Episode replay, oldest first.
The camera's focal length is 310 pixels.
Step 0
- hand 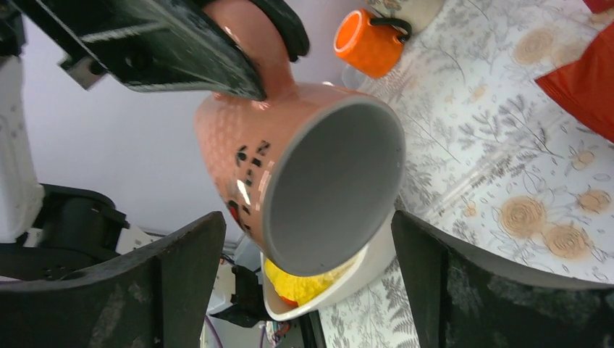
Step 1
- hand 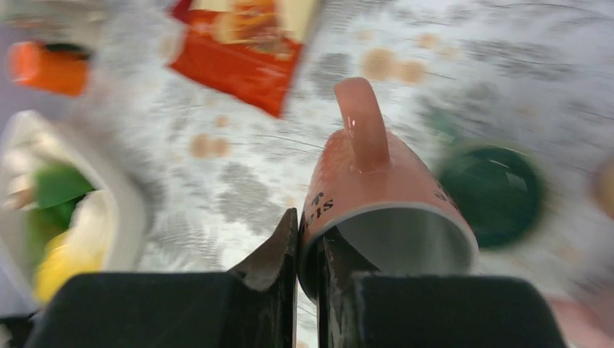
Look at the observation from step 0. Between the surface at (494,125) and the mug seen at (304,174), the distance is 29.9 cm.
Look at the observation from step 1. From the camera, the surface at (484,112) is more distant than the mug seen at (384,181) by 21.0 cm.
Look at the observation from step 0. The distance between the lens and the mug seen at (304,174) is 13.2 cm.
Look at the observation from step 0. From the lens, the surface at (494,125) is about 34.2 cm away.
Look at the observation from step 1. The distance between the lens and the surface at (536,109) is 30.3 cm.
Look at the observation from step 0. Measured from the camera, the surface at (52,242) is 31.5 cm away.
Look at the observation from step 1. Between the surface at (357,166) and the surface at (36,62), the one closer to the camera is the surface at (357,166).
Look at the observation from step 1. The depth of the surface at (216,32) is 44.0 cm.
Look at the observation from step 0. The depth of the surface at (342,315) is 46.5 cm.
